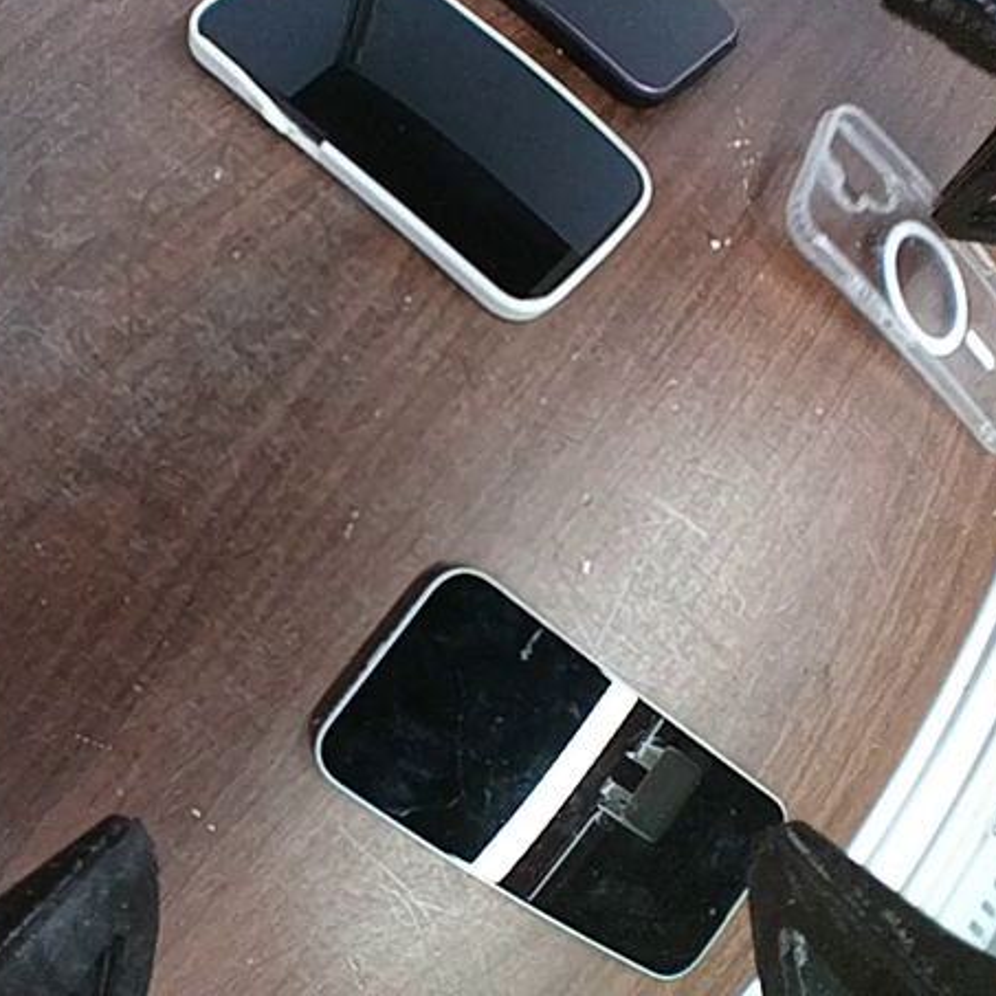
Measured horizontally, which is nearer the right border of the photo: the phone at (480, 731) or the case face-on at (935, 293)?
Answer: The case face-on
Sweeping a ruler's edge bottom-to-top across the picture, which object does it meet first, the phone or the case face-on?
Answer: The phone
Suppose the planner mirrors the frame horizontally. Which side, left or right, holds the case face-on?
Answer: Left
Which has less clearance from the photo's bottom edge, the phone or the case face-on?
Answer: The phone
